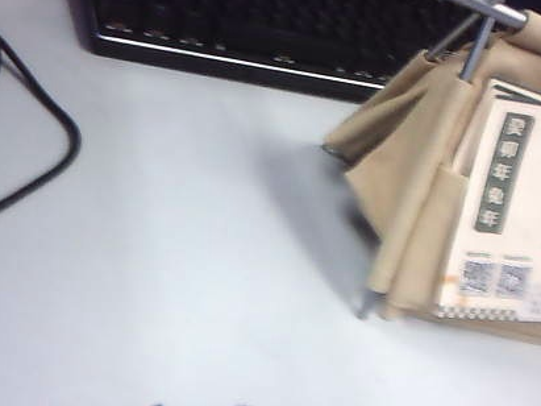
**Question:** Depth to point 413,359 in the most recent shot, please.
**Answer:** about 11.7 inches

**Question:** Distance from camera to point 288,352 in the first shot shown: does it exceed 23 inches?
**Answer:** no

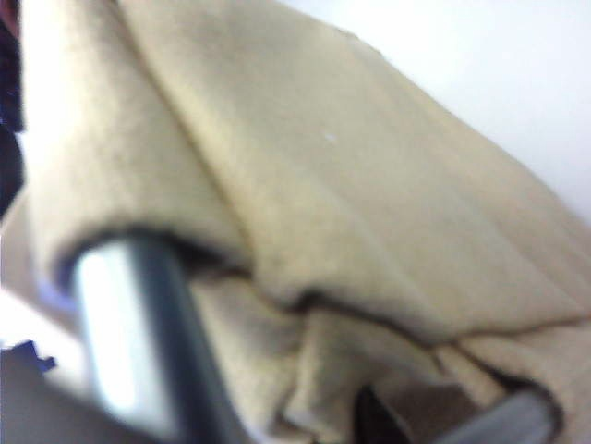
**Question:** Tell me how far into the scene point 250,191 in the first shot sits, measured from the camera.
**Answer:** about 13.0 inches

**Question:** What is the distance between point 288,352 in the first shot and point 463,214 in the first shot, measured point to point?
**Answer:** about 4.2 inches

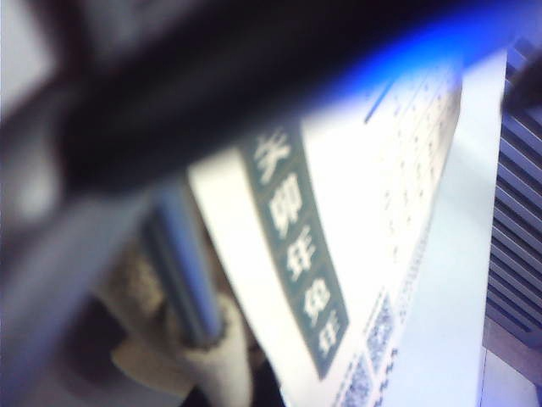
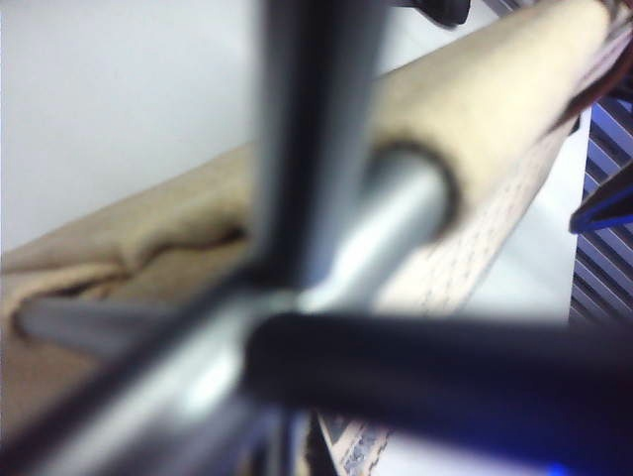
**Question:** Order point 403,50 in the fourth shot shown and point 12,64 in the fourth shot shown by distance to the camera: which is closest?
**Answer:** point 12,64 in the fourth shot shown

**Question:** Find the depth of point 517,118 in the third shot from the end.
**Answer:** about 6.8 inches

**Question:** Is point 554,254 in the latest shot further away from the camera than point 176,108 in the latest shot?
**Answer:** yes

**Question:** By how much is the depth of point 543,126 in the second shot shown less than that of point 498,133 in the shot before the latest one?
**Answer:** 7.2 inches

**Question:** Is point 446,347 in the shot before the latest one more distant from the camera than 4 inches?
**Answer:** yes

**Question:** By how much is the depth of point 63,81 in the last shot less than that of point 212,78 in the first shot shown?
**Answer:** 7.9 inches

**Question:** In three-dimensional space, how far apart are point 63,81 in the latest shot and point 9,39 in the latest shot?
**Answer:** about 1.1 inches

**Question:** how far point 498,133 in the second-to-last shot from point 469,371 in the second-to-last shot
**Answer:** about 9.0 inches

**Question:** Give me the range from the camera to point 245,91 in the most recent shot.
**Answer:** about 9.6 inches

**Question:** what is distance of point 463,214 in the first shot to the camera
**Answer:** about 11.4 inches

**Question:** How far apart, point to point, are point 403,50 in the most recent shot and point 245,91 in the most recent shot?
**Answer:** about 6.4 inches

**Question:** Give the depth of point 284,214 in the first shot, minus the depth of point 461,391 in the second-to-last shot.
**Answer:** 5.1 inches

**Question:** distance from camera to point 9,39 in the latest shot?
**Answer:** about 7.4 inches

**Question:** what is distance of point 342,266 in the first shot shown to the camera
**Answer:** about 12.7 inches

